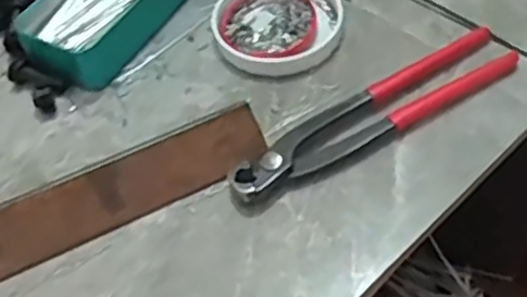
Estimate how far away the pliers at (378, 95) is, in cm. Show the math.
Opposite edges: (238, 201), (517, 51)
True size parallel to the image plane ≈ 19.3 cm
Apparent size = sqrt((517 - 238)^2 + (201 - 51)^2) = 317 px
Focal length ≈ 720 px
Distance from the camera = focal length * true size / apparent size = 720 * 19.3 / 317 = 43.8 cm
